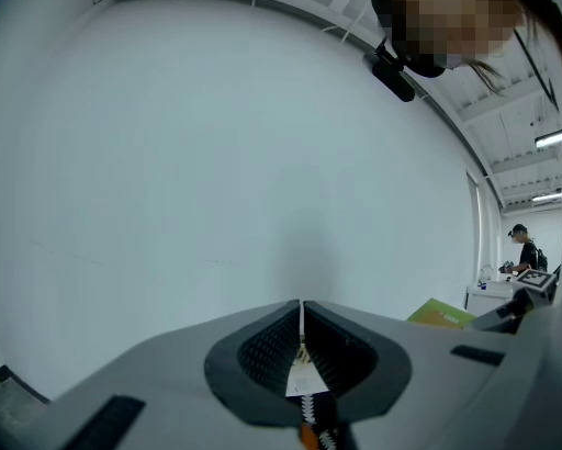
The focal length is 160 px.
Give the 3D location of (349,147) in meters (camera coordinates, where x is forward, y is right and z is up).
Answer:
(0.675, 0.310, 0.358)

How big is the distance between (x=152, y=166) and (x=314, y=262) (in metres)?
0.625

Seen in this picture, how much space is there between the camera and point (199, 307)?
0.451 meters

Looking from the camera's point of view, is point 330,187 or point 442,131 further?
point 442,131

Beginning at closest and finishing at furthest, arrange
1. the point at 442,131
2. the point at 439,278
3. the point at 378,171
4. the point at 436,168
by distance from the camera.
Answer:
1. the point at 378,171
2. the point at 439,278
3. the point at 436,168
4. the point at 442,131

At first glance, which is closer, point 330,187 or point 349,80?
point 330,187

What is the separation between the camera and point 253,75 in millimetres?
571

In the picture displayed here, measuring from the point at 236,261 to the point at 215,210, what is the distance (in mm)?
168

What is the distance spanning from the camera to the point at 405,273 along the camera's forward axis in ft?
2.333

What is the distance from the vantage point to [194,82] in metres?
0.496

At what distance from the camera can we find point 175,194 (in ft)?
1.516

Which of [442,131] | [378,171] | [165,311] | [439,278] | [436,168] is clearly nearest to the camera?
[165,311]

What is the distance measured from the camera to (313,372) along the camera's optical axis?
1.509ft

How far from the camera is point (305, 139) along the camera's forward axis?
60.9 centimetres

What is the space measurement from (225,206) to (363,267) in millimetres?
580

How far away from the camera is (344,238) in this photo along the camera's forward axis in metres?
0.614

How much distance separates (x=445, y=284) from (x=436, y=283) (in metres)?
0.184

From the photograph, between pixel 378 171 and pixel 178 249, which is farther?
pixel 378 171

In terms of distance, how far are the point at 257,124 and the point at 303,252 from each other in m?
0.498

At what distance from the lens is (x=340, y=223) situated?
61.6 centimetres

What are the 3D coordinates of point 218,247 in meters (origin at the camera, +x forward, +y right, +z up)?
(0.488, -0.186, -0.068)

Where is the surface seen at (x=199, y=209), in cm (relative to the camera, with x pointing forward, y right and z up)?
(48.0, -24.7, 4.6)

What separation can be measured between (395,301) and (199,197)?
0.963 metres
